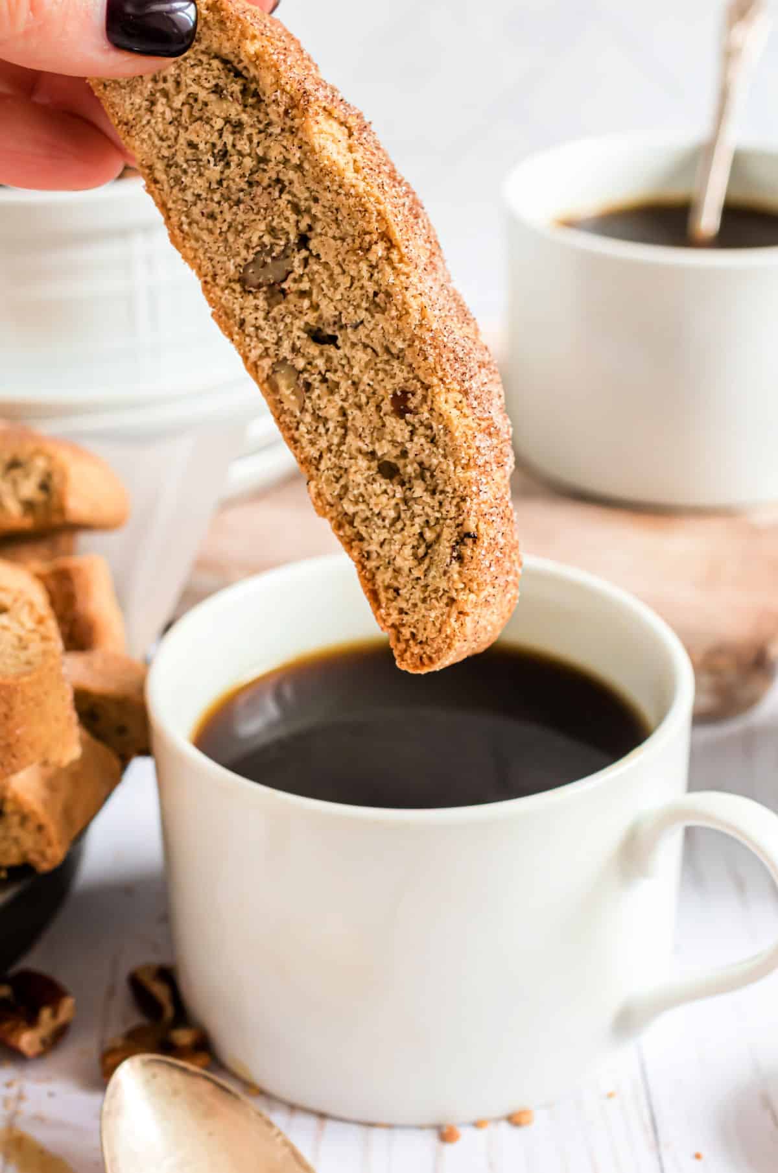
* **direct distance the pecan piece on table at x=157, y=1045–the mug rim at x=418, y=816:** 7.1 cm.
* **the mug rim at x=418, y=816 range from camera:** 33.0 cm.
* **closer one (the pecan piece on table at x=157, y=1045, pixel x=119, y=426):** The pecan piece on table at x=157, y=1045.
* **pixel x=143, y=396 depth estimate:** 47.7 cm.
